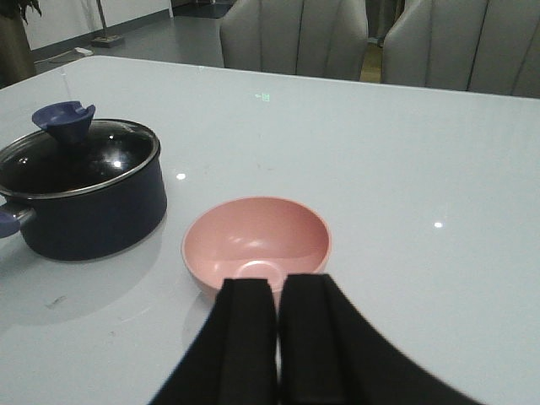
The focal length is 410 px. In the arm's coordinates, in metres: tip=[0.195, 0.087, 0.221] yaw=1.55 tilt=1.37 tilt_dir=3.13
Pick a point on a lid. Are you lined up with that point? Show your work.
Lid: at (40, 166)
Where the gripper would land, going straight down: (277, 306)
Offset right in the picture ≈ -0.242 m
Offset up in the picture ≈ 0.294 m
Picture right, in the arm's axes = (cos(yaw), sin(yaw)) = (cos(1.55), sin(1.55)) = (0.021, 1.000)
Picture up, in the arm's axes = (-sin(yaw), cos(yaw)) = (-1.000, 0.021)
Move = offset right · picture right + offset up · picture up = -0.242 · (0.021, 1.000) + 0.294 · (-1.000, 0.021) = (-0.299, -0.236) m
New position = tip + move = (0.195, 0.087) + (-0.299, -0.236) = (-0.104, -0.149) m
Distance to move = √((-0.299)² + (-0.236)²) = 0.381 m
Lined up (within 0.02 m)? 0.381 ≥ 0.02, so no
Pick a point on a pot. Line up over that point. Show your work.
Pot: at (83, 193)
Where the gripper would land, going straight down: (277, 306)
Offset right in the picture ≈ -0.184 m
Offset up in the picture ≈ 0.249 m
Picture right, in the arm's axes = (cos(yaw), sin(yaw)) = (cos(1.55), sin(1.55)) = (0.021, 1.000)
Picture up, in the arm's axes = (-sin(yaw), cos(yaw)) = (-1.000, 0.021)
Move = offset right · picture right + offset up · picture up = -0.184 · (0.021, 1.000) + 0.249 · (-1.000, 0.021) = (-0.253, -0.179) m
New position = tip + move = (0.195, 0.087) + (-0.253, -0.179) = (-0.058, -0.092) m
Distance to move = √((-0.253)² + (-0.179)²) = 0.310 m
Already lined up (within 0.02 m)? 0.310 ≥ 0.02, so no
